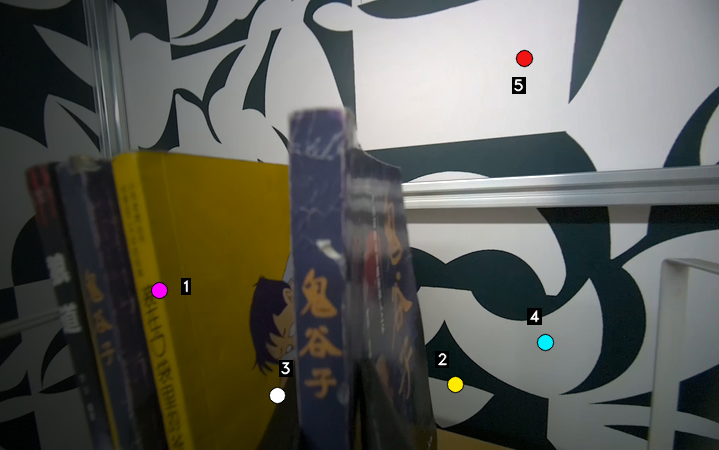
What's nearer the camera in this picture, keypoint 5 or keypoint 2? Keypoint 5.
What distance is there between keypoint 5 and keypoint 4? About 29.9 cm.
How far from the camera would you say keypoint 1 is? About 7.5 cm.
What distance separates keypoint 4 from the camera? About 29.5 cm.
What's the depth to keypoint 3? About 10.4 cm.
